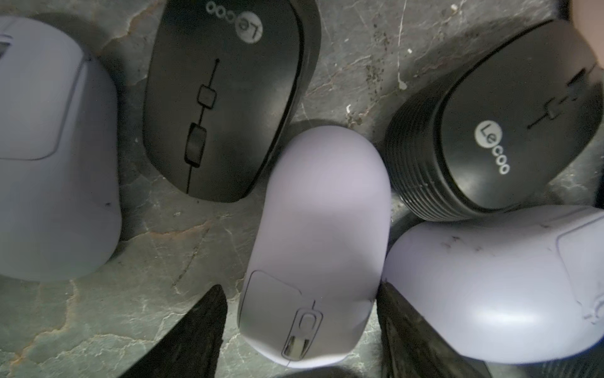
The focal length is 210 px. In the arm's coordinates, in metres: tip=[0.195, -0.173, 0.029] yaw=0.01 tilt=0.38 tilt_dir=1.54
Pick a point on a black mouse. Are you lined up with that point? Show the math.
Black mouse: pixel (236, 53)
Going straight down, the gripper lands at: (301, 300)
Gap right in the picture ~ -0.023 m
Gap up in the picture ~ 0.094 m
Picture right, in the arm's axes = (cos(yaw), sin(yaw)) = (cos(0.01), sin(0.01)) = (1.000, 0.010)
Picture up, in the arm's axes = (-sin(yaw), cos(yaw)) = (-0.010, 1.000)
Move = gap right * picture right + gap up * picture up = -0.023 * (1.000, 0.010) + 0.094 * (-0.010, 1.000) = (-0.024, 0.094) m
Target = tip + move = (0.195, -0.173) + (-0.024, 0.094) = (0.171, -0.079) m
Distance to move = sqrt((-0.024)**2 + 0.094**2) = 0.097 m
Lined up (within 0.02 m)? 0.097 >= 0.02, so no
